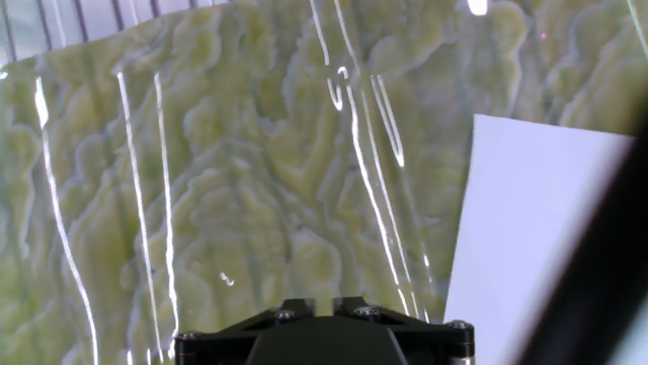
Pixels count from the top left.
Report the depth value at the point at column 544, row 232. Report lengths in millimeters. 447 millimeters
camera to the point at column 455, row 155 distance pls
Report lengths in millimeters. 447 millimeters
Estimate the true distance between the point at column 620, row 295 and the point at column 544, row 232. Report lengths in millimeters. 96 millimeters
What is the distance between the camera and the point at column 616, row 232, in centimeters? 44.4 centimeters
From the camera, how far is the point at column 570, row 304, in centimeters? 44.8 centimeters
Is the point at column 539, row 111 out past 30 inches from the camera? no
